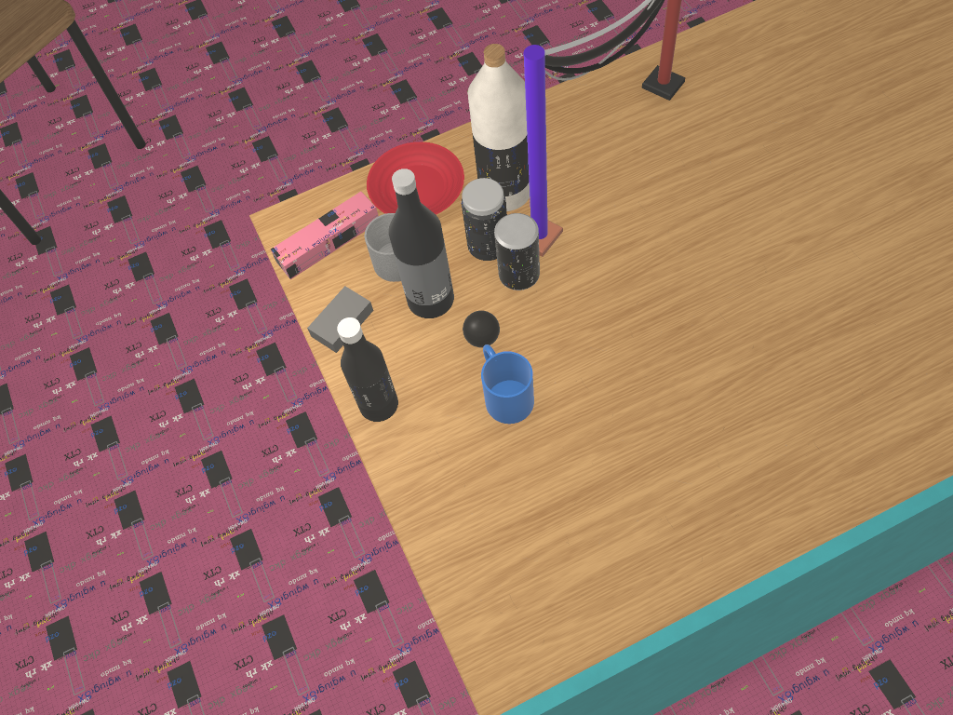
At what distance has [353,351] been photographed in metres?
1.24

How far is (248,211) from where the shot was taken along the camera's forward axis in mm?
2432

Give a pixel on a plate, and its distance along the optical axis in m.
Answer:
[428, 170], 1.620 m

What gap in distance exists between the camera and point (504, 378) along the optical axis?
1.41 m

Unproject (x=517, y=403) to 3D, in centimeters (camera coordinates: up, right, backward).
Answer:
(-6.5, 5.9, -133.3)

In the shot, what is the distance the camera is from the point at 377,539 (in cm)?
199.2

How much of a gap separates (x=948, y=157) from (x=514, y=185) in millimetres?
722

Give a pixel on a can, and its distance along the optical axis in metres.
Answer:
(517, 250), 1.395 metres

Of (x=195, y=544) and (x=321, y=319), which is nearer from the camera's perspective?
(x=321, y=319)

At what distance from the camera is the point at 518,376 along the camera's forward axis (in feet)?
4.59

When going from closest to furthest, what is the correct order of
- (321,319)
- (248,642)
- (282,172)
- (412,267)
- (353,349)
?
1. (353,349)
2. (412,267)
3. (321,319)
4. (248,642)
5. (282,172)

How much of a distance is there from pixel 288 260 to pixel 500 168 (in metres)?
0.37

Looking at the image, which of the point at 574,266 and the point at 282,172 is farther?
the point at 282,172

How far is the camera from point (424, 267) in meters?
1.36

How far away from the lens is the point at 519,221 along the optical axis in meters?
1.41

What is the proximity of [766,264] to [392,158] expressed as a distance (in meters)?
0.65

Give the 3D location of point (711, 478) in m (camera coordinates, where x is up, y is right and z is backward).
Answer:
(-0.171, 0.331, -1.325)

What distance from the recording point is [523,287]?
1.49 meters

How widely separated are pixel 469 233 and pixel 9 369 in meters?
1.38
